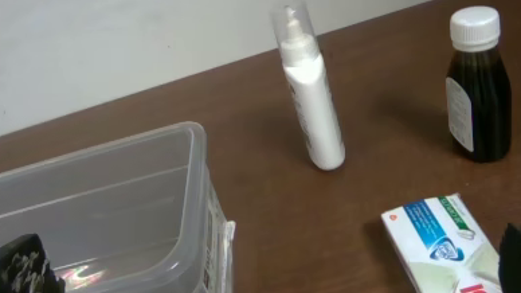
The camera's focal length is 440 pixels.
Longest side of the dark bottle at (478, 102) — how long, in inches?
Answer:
about 4.6 inches
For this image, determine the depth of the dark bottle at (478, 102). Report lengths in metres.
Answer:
about 0.304 metres
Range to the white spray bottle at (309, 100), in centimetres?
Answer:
about 33.4 centimetres
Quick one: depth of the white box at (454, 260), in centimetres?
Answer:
about 23.7 centimetres
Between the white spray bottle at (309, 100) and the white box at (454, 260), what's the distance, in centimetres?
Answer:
about 14.7 centimetres
